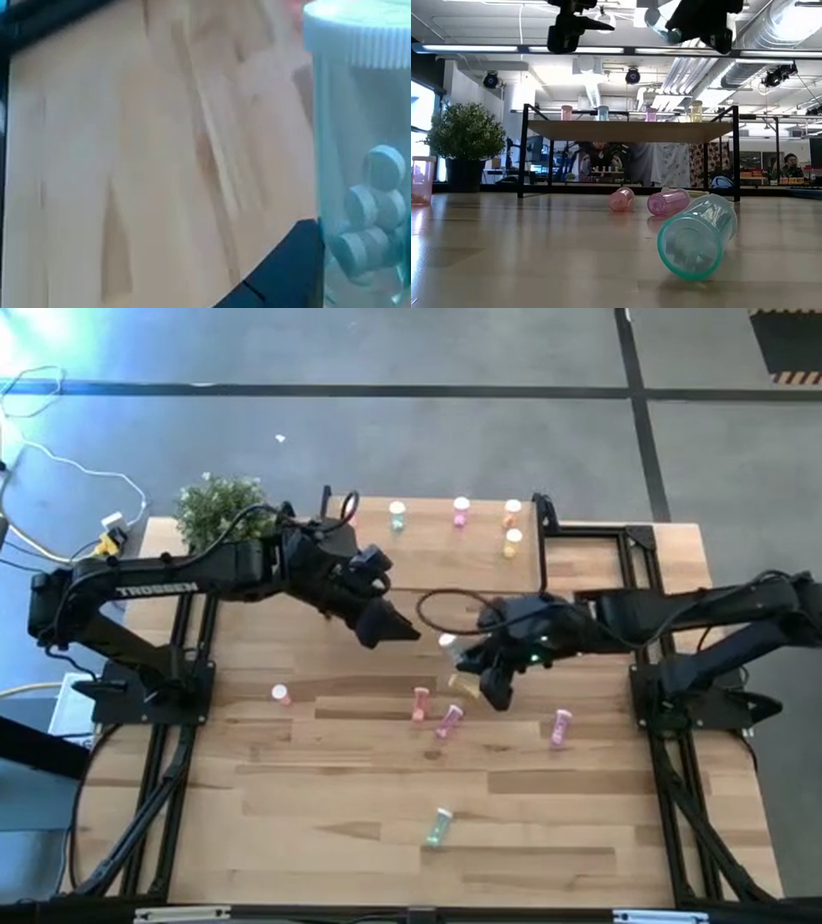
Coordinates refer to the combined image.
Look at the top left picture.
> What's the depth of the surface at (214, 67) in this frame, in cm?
48.1 centimetres
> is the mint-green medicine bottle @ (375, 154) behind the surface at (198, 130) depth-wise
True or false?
false
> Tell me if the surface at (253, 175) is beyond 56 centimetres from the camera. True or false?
false
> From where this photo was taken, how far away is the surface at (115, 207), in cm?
46.2 centimetres
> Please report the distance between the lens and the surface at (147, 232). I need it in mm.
431 millimetres
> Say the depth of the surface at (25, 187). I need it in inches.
20.9 inches
